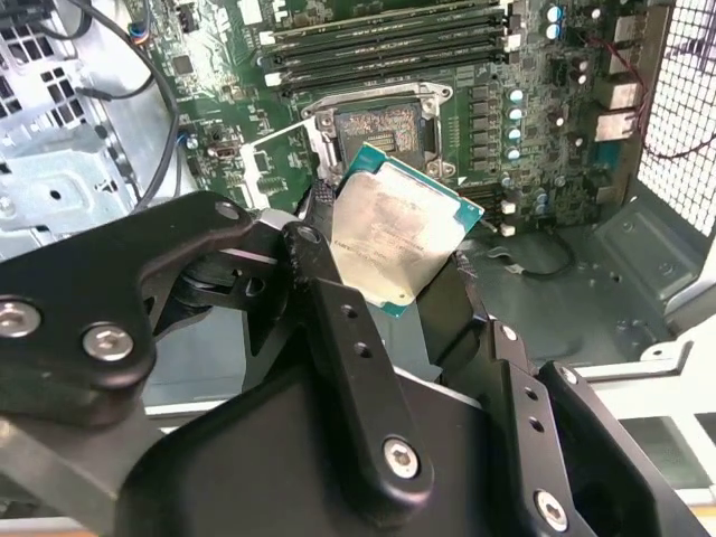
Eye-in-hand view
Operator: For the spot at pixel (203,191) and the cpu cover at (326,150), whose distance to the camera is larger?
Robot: The cpu cover at (326,150)
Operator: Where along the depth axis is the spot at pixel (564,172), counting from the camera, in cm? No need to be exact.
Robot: ~33 centimetres
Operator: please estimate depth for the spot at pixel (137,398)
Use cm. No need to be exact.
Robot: ~6 centimetres
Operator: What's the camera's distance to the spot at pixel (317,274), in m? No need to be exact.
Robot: ~0.10 metres
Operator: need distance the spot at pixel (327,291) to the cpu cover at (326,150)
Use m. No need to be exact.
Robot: ~0.24 metres
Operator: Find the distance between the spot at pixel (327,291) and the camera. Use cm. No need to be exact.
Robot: ~9 centimetres
